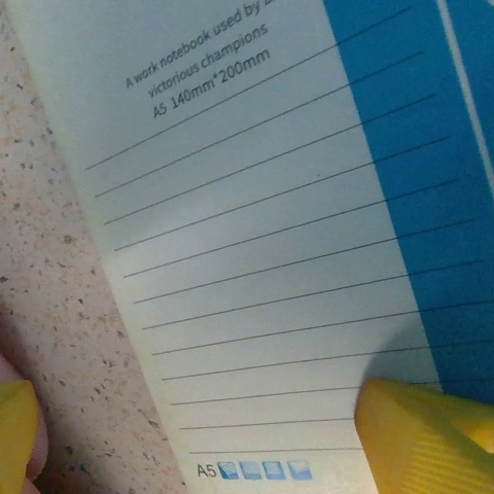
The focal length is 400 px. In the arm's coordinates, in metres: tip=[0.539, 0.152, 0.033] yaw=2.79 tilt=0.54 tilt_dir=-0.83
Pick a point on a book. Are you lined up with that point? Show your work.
Book: pixel (291, 169)
Where the gripper would land: (228, 366)
Gap right in the image ≈ 0.015 m
Gap up in the image ≈ 0.051 m
Image right, in the arm's axes = (cos(yaw), sin(yaw)) = (cos(2.79), sin(2.79)) = (-0.939, 0.344)
Image up, in the arm's axes = (-sin(yaw), cos(yaw)) = (-0.344, -0.939)
Move = gap right × image right + gap up × image up = 0.015 × (-0.939, 0.344) + 0.051 × (-0.344, -0.939) = (-0.032, -0.043) m
Target = tip + move = (0.539, 0.152) + (-0.032, -0.043) = (0.507, 0.109) m
Length of the move = √((-0.032)² + (-0.043)²) = 0.054 m
Lined up (within 0.02 m)? 0.054 ≥ 0.02, so no
